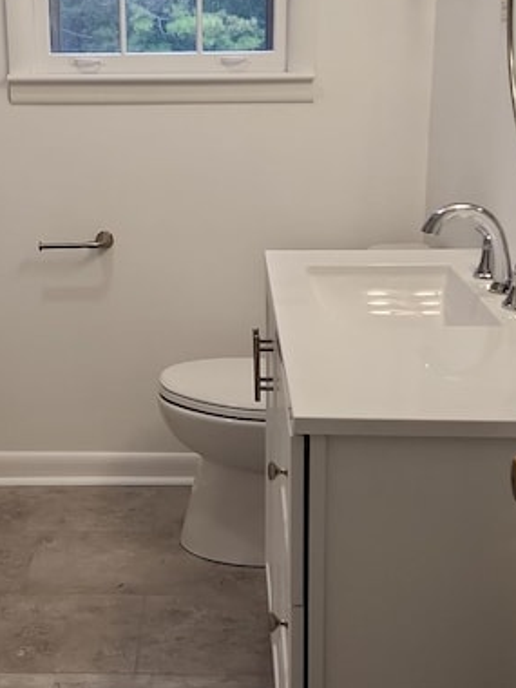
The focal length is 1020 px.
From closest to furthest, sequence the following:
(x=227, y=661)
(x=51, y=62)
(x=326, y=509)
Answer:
(x=326, y=509), (x=227, y=661), (x=51, y=62)

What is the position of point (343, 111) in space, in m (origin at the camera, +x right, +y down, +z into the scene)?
(0.24, -0.66, 2.85)

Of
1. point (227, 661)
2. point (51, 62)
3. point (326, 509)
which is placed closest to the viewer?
point (326, 509)

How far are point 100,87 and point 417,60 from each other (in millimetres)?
883

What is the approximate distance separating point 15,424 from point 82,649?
0.94 metres

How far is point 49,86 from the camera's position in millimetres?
2767

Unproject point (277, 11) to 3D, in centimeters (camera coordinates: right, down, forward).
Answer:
(6, -93, 278)

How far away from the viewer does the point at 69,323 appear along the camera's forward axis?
9.82 feet

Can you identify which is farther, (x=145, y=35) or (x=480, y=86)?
(x=145, y=35)

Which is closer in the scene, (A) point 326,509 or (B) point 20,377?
(A) point 326,509

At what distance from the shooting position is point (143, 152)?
285cm

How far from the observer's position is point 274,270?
205 cm

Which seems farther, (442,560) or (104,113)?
(104,113)

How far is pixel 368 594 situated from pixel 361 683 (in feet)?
0.42

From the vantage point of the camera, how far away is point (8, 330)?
9.80 feet

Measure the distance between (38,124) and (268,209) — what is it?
0.70 m

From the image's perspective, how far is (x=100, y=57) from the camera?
2794mm

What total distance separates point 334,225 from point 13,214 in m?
0.93

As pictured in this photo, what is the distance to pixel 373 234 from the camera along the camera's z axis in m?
2.97

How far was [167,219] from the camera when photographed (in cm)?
292

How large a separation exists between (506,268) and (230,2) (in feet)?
4.28

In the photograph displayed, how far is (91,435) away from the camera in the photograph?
10.2 feet

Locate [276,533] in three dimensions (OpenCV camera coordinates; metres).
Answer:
(0.03, 0.34, 1.90)
